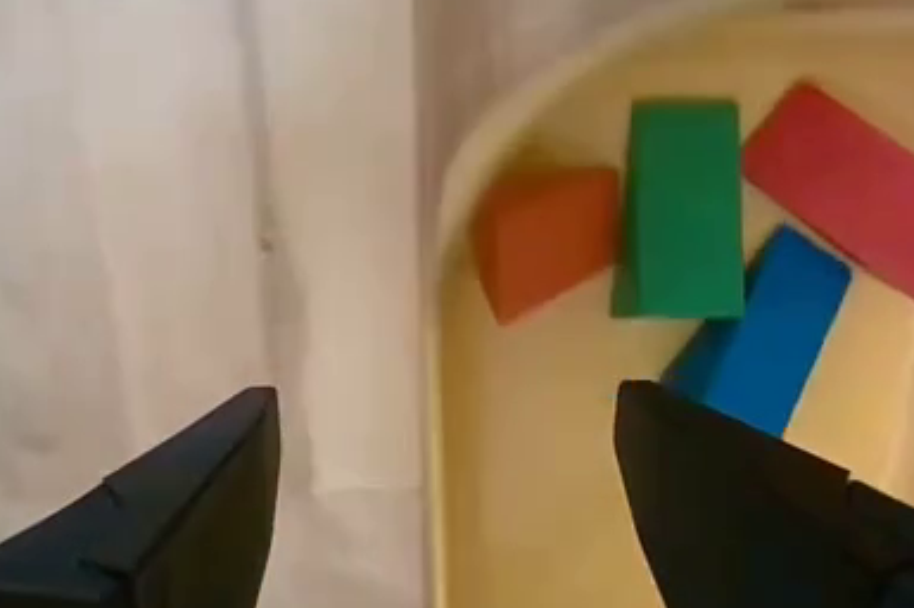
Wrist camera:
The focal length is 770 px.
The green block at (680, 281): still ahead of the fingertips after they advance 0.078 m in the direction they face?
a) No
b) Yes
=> b
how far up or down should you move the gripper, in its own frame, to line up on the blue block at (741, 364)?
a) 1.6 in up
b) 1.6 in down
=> b
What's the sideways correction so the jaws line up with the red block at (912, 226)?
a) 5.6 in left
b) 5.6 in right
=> b
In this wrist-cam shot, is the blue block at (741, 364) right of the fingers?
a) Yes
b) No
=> a
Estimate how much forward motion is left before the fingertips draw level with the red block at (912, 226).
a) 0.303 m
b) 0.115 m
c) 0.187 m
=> b
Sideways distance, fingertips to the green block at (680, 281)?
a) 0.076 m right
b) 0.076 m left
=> a
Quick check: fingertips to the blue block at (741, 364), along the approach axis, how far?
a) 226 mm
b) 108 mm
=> b
